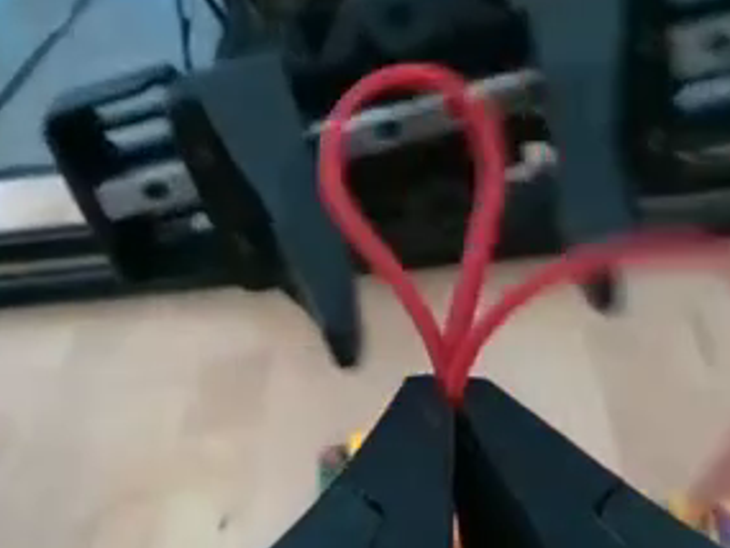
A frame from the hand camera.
**Question:** Say the depth of the point at (324, 441). Round it.
**Answer:** 45 cm

**Question:** How far away does the point at (90, 298) sit from the point where this was shot? Round it.
**Answer:** 59 cm

**Question:** How far is the point at (324, 441) away from the point at (531, 326)? Round it.
**Answer:** 14 cm

**Question:** For this image, determine the depth of the point at (29, 244). Round it.
**Answer:** 63 cm

**Question:** Find the distance between the point at (90, 298) and the point at (416, 185). Round it.
**Answer:** 42 cm

**Question:** Give me the depth of the point at (416, 185). Round it.
**Answer:** 22 cm

**Question:** closer one? the point at (531, 326) / the point at (75, 14)
**Answer:** the point at (531, 326)

